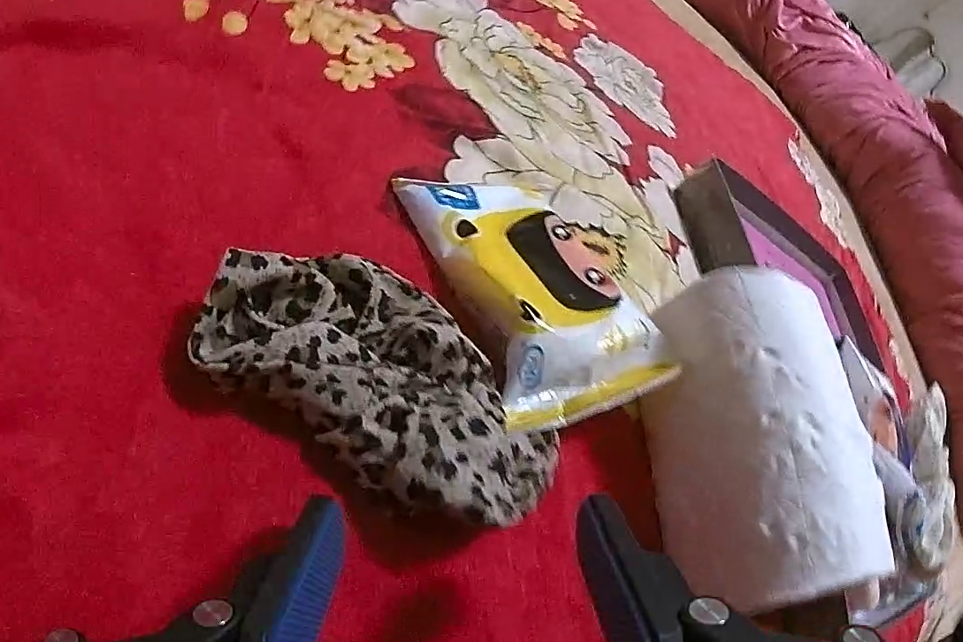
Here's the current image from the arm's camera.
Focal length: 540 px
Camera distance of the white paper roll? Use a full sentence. From where the picture was taken, the white paper roll is about 6.3 in away.
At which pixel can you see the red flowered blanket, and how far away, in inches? <29, 278>, 4.5 in
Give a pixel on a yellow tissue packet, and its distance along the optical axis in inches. <541, 297>, 7.1 in
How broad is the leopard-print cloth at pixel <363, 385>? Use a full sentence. The width of the leopard-print cloth at pixel <363, 385> is 2.1 in.
